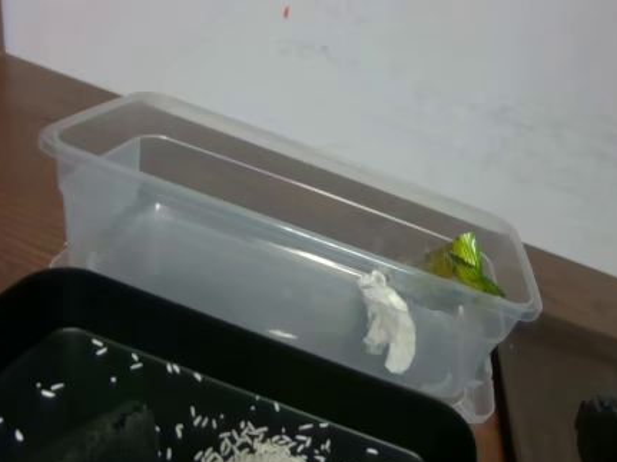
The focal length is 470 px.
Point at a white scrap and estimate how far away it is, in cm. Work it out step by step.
Position in the image: (391, 326)
Opposite edges: (368, 323), (410, 319)
Span in the image = √((410 − 368)² + (323 − 319)²) = 42 px
Physical span ≈ 2.7 cm
Distance = focal length × physical span ÷ span in the image = 470 × 2.7 ÷ 42 = 30.2 cm
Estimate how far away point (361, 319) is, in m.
0.296
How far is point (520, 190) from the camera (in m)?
0.583
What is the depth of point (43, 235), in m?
0.344
